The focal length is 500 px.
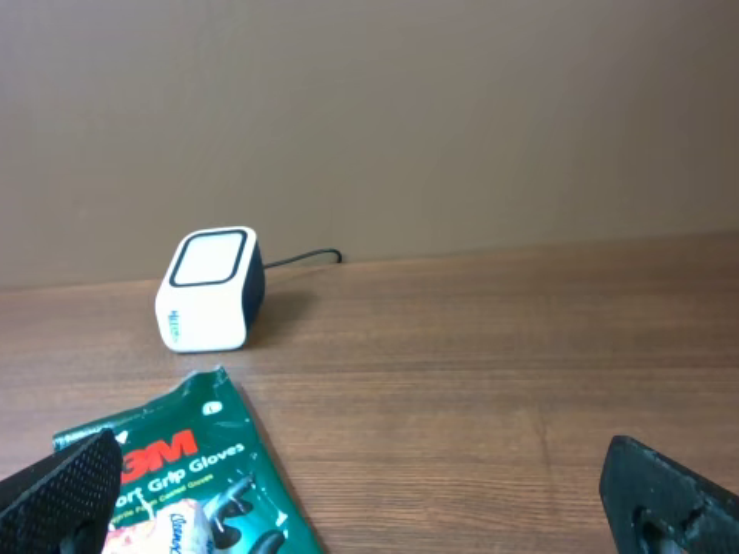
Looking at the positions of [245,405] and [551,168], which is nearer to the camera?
[245,405]

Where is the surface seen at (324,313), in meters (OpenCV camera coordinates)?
(-0.048, 0.038, 0.533)

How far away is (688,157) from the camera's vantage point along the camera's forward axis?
1.796ft

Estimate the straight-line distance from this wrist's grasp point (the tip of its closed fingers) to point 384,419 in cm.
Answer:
29.0

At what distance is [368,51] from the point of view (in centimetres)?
52.8

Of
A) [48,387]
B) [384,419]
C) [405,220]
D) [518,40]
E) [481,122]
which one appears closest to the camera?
[384,419]

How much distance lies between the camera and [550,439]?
33.8cm

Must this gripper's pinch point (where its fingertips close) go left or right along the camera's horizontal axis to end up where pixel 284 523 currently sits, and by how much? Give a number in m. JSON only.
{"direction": "left", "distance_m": 0.047}

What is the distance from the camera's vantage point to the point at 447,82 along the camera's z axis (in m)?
0.535

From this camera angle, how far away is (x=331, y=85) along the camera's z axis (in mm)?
547

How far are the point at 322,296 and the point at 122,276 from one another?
12.31 inches

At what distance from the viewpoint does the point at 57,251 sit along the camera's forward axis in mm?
677

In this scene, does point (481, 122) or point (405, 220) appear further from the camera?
point (405, 220)

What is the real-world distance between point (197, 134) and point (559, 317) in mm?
449

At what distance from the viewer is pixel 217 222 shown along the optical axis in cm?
63.6

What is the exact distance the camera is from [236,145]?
1.930 feet

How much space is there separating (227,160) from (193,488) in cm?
39.9

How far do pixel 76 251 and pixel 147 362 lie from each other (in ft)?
0.937

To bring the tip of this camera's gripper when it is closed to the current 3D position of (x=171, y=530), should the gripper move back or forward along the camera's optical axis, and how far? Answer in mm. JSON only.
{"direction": "forward", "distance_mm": 192}

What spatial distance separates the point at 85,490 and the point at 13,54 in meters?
0.669

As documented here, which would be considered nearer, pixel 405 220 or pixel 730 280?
pixel 730 280

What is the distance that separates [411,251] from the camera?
0.629 m

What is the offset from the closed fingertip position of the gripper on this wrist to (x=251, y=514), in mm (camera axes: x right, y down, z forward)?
(-68, 106, 197)

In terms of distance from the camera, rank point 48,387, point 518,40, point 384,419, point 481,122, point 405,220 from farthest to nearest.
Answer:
point 405,220 > point 481,122 > point 518,40 > point 48,387 > point 384,419

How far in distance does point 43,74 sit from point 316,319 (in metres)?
0.430

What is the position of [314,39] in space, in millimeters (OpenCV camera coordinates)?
(-58, -253, 527)

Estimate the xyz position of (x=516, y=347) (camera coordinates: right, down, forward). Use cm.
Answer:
(12.8, 6.1, 43.6)
